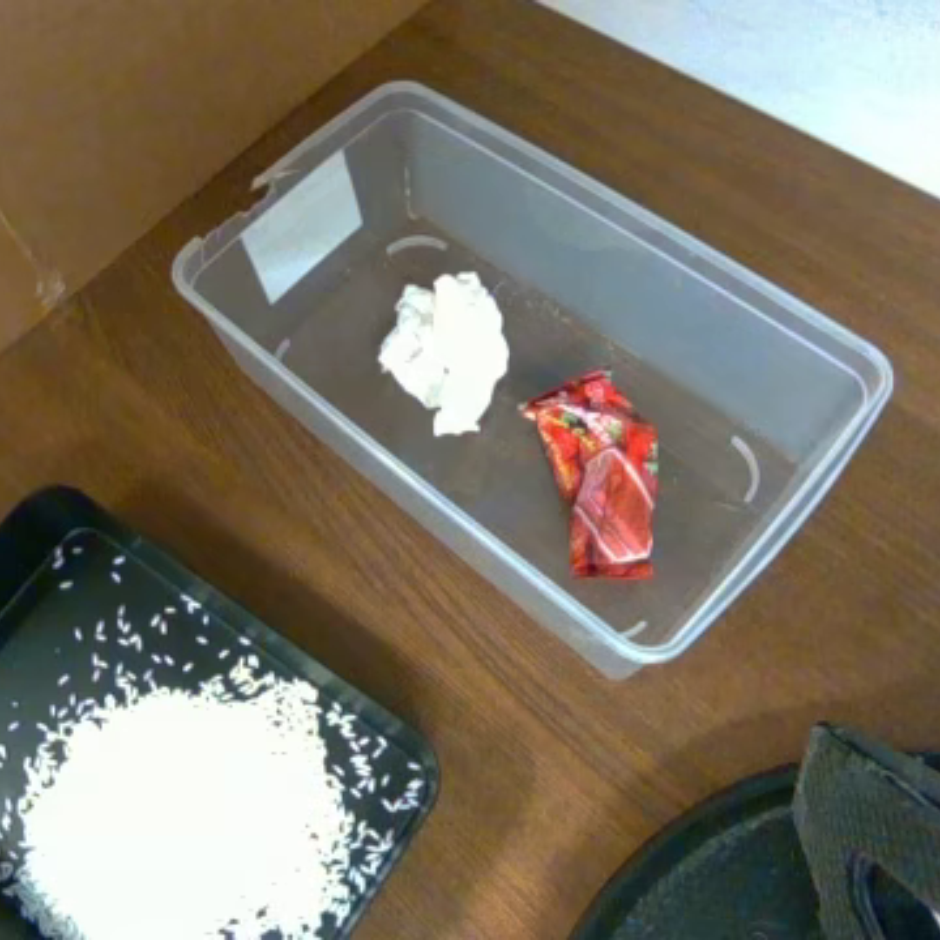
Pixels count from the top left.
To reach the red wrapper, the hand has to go right.
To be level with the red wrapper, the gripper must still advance 0.335 metres.
